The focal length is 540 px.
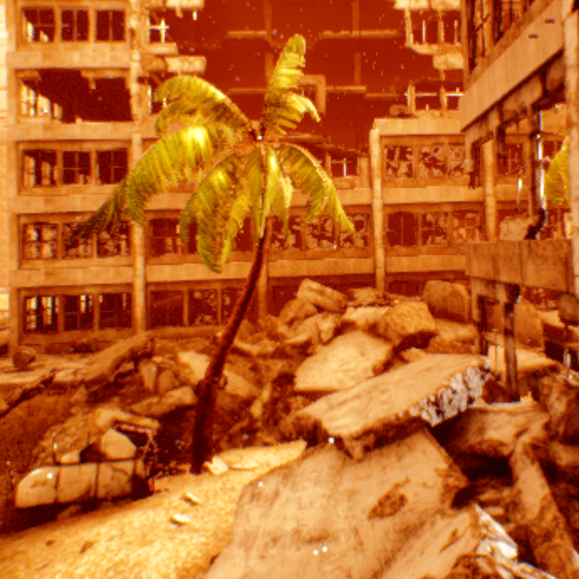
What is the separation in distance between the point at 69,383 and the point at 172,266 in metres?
7.25

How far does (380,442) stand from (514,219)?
402cm

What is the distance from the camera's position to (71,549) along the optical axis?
27.3ft

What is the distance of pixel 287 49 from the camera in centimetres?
1117

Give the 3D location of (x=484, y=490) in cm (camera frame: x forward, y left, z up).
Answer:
(675, -246, -248)

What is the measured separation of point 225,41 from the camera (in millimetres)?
27944

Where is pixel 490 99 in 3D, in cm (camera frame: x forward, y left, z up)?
(847, -344, 324)

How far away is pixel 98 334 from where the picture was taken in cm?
2387

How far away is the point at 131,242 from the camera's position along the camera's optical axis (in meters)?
23.5

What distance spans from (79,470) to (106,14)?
883 inches

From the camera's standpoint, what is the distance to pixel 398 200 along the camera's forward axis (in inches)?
893

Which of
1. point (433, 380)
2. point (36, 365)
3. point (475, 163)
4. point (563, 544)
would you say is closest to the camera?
point (563, 544)

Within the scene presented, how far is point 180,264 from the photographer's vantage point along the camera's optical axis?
77.0 ft

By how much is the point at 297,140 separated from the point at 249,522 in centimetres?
1815

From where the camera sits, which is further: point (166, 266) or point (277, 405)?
point (166, 266)

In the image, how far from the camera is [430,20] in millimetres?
24274

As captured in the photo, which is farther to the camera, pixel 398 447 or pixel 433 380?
pixel 433 380

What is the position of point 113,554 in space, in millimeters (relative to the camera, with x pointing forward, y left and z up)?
(7816, 2200, -3369)

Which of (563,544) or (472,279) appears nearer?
(563,544)

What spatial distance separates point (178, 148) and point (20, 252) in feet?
52.4

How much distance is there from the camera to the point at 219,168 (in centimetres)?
1141

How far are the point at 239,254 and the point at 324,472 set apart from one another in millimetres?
16265

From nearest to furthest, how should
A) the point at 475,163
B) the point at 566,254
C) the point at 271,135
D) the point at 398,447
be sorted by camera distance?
the point at 566,254, the point at 398,447, the point at 475,163, the point at 271,135
